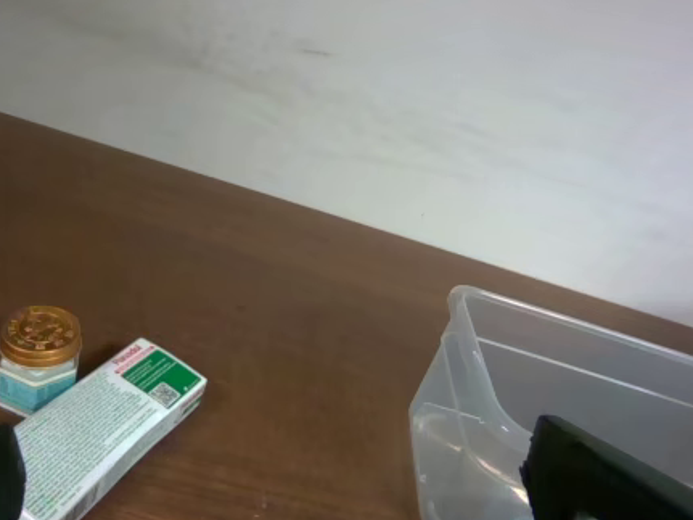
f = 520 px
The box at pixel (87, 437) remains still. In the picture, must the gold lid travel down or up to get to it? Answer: down
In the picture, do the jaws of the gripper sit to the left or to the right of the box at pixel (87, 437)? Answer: right
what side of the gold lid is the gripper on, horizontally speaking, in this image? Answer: right
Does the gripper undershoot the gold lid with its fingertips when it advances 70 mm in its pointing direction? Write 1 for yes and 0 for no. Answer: 1
